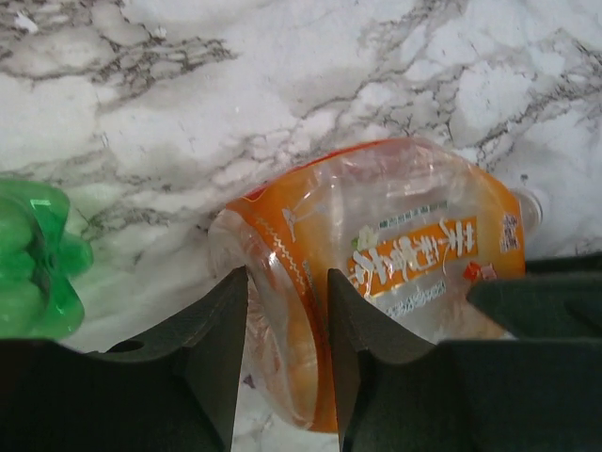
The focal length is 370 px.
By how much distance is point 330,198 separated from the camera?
14.9 centimetres

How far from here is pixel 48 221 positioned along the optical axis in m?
0.123

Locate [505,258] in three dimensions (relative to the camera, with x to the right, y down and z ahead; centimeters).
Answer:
(10.0, 1.4, 18.3)

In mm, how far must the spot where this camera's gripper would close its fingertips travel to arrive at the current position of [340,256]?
23

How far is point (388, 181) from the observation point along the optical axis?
16.0 cm

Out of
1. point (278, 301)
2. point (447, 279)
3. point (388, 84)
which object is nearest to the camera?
point (278, 301)

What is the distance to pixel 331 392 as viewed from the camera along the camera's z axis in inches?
5.48

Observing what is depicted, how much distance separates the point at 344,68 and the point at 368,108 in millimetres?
26

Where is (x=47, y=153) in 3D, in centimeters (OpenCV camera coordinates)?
(-11.4, -3.4, 16.2)

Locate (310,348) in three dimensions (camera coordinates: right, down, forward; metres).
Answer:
(0.003, 0.045, 0.139)

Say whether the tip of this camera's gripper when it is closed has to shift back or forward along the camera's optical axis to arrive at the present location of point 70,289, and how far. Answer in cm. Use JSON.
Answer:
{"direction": "back", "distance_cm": 1.9}

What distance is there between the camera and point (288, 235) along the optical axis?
5.49 inches

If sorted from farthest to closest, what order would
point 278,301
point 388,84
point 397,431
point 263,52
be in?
1. point 388,84
2. point 263,52
3. point 278,301
4. point 397,431

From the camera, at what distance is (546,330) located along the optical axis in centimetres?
15.0

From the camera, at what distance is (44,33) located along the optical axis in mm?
162

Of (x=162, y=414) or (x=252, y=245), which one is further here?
(x=252, y=245)

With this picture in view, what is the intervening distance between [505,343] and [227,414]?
9.2 centimetres

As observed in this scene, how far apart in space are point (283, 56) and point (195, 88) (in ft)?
0.169

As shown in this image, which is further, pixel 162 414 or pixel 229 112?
pixel 229 112

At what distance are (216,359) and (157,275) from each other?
0.323 feet

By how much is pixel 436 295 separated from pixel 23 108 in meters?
0.201

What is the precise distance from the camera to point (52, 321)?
12.1 centimetres

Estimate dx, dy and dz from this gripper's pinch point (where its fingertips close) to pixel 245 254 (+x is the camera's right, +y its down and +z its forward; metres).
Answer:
(-0.016, -0.009, -0.005)

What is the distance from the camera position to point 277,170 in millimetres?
197

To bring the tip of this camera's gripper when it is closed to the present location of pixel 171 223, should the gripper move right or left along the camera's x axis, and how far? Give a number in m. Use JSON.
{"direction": "left", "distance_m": 0.058}

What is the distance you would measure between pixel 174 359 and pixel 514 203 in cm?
18.4

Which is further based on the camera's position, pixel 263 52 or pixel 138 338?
pixel 263 52
